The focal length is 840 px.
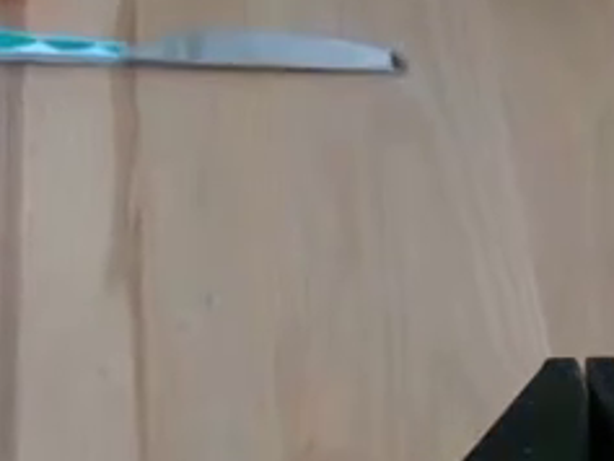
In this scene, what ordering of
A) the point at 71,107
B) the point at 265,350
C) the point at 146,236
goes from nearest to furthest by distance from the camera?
the point at 265,350 < the point at 146,236 < the point at 71,107

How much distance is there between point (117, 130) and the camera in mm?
343

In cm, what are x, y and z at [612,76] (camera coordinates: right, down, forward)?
(10.9, -5.6, 28.6)

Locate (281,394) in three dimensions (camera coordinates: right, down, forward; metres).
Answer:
(-0.007, 0.055, 0.289)

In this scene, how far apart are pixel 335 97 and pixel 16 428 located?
16.2 centimetres

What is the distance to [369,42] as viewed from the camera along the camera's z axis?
1.055ft

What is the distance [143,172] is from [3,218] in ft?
0.184

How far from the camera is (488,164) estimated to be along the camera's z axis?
29.1cm

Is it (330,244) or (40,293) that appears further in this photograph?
(40,293)

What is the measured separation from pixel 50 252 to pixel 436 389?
0.507 feet

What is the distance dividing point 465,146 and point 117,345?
0.463 feet

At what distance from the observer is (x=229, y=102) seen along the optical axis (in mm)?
332

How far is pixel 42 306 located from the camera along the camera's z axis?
328 millimetres

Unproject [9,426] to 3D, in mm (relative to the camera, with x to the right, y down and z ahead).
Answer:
(-100, 68, 318)

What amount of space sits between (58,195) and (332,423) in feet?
0.460

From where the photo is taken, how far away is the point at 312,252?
30.2cm

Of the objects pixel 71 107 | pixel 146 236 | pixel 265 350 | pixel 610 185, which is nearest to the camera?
pixel 610 185

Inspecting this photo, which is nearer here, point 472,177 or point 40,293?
point 472,177

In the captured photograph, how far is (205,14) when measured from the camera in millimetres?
349

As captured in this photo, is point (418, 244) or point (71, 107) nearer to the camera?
point (418, 244)

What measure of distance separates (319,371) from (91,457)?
83 millimetres

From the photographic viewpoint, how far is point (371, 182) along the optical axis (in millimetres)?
303

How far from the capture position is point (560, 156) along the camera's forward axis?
28.3cm
